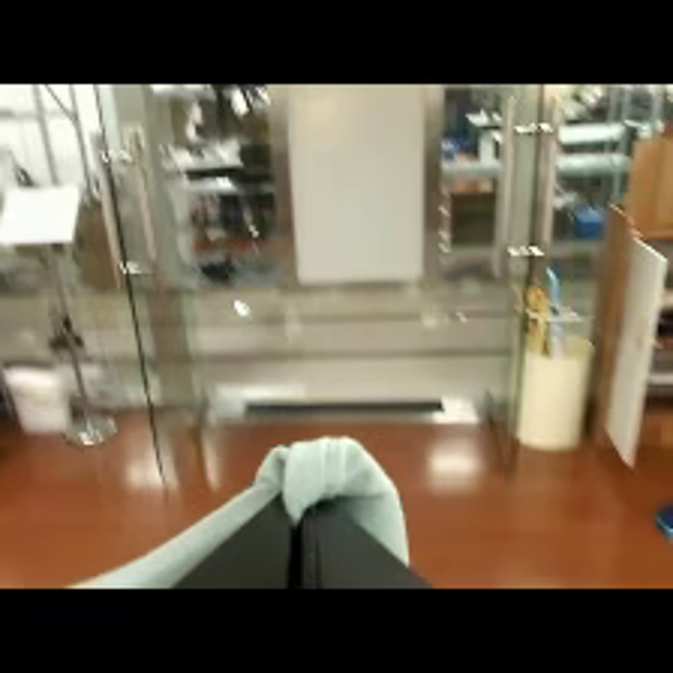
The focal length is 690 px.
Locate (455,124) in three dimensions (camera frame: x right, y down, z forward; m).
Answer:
(0.555, -0.850, 2.346)

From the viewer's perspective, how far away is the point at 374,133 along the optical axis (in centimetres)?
239.5

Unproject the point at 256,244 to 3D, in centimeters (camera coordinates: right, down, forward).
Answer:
(-13.2, -48.9, 259.5)

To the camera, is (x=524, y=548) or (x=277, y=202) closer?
(x=524, y=548)

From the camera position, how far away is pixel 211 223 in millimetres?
2556

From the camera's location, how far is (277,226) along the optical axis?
2.557 m

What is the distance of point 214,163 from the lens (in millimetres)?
2451

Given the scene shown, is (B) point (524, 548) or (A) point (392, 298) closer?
(B) point (524, 548)

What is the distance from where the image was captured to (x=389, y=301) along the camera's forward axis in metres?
2.679

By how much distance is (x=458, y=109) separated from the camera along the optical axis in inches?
91.45

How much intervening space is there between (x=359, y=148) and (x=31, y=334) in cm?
137.6

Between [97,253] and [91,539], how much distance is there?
1.009 meters

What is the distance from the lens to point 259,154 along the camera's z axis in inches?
95.52

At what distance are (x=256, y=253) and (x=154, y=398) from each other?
2.185 feet

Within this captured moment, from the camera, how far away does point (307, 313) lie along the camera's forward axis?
8.920 feet

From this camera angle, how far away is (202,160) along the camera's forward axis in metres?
2.447

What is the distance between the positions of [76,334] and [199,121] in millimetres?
891

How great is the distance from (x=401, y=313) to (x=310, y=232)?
0.477 metres

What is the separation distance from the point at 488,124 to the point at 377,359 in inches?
37.48

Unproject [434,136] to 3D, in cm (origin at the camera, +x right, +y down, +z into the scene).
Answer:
(48.9, -81.9, 237.4)

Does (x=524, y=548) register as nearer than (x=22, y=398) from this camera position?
Yes
